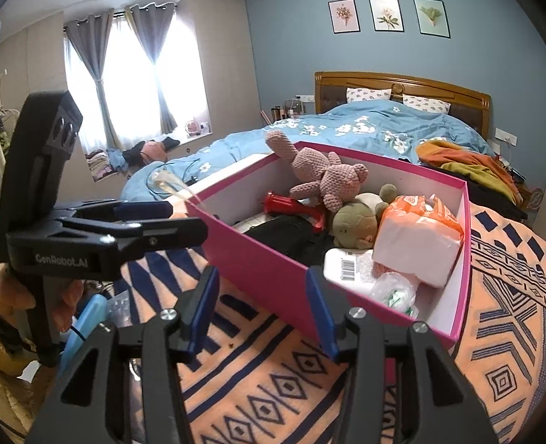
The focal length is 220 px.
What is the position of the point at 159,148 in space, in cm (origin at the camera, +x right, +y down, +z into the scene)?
(-115.3, -74.9, 197.0)

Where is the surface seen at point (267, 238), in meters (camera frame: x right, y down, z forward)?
(-0.007, 0.021, 0.284)

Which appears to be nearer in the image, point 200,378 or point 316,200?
point 200,378

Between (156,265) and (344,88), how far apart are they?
2194 mm

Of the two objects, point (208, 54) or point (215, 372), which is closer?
point (215, 372)

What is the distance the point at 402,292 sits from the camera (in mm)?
159

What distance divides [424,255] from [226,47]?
114.56 inches

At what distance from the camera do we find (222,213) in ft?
0.989

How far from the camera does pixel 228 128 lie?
8.344 feet

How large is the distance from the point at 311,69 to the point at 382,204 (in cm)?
238.8

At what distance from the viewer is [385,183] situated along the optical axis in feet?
0.991

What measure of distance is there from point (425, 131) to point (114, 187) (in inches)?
103.87

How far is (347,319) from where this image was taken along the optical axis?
0.252ft

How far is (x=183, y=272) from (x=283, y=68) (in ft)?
8.799

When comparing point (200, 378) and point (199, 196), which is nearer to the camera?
point (200, 378)

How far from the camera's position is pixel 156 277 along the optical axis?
29.2cm

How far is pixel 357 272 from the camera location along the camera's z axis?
0.224 meters

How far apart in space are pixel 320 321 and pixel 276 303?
13.0cm

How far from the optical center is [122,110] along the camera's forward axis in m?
1.728

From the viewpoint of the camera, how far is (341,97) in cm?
185.5

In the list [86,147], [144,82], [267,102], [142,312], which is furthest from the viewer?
[267,102]

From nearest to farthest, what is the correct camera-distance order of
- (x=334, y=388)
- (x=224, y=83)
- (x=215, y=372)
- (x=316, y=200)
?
(x=334, y=388), (x=215, y=372), (x=316, y=200), (x=224, y=83)

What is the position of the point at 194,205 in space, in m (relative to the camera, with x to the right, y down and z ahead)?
(-0.087, -0.018, 0.236)
